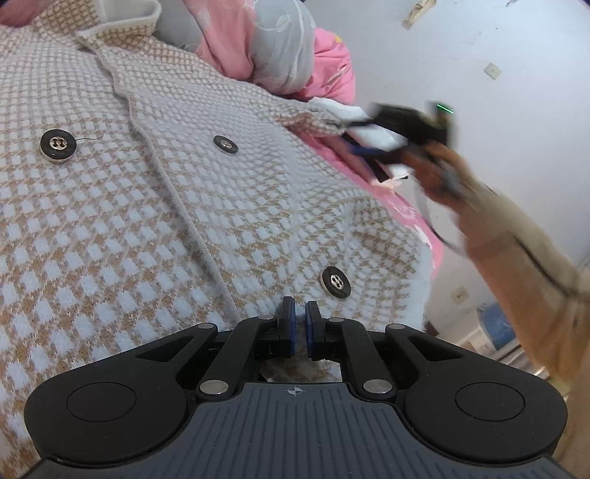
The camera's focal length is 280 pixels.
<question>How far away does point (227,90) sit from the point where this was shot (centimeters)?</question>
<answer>About 38.8 cm.</answer>
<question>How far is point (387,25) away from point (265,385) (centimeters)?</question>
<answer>About 189.4 cm.</answer>
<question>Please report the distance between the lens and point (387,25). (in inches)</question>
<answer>About 49.0 in.</answer>
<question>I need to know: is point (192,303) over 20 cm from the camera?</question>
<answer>Nope.</answer>
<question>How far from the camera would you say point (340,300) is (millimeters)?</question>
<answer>About 185 mm.</answer>
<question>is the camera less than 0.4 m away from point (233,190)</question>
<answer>Yep.</answer>
